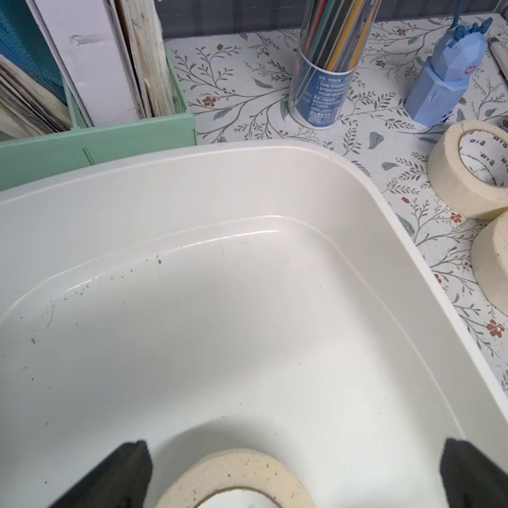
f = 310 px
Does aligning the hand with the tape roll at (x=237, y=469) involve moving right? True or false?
False

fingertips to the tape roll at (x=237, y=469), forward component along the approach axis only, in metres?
0.069 metres

